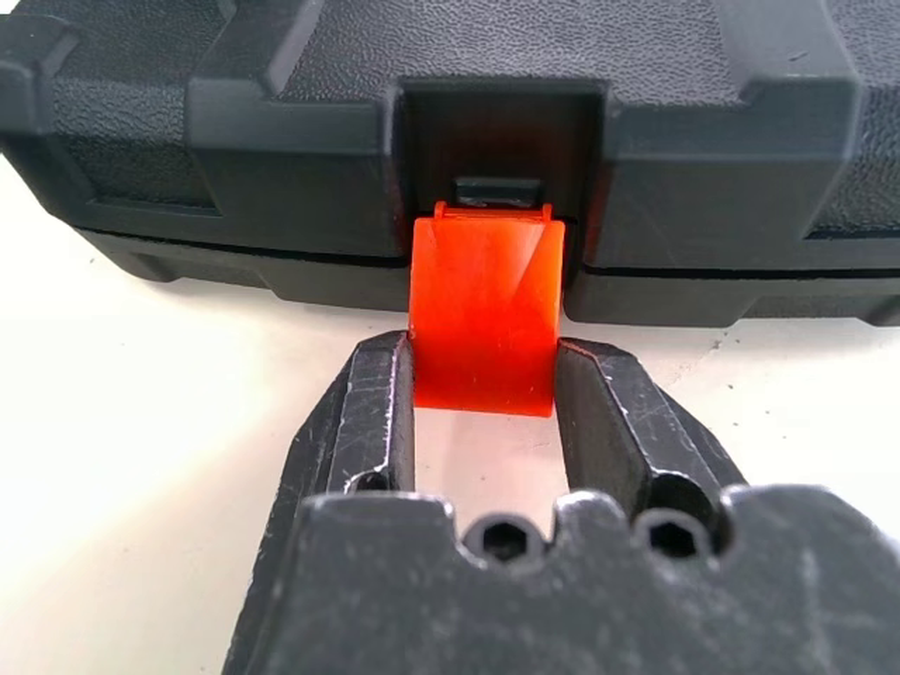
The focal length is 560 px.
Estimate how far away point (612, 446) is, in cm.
7.3
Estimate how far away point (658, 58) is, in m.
0.088
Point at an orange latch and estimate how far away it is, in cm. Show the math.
Position in the image: (485, 291)
Edges: (477, 410), (491, 209)
Apparent span = sqrt((491 - 477)^2 + (410 - 209)^2) = 201 px
Real span: about 3.7 cm
Distance = focal length * real span / apparent span = 560 * 3.7 / 201 = 10.3 cm
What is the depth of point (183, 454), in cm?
13.2
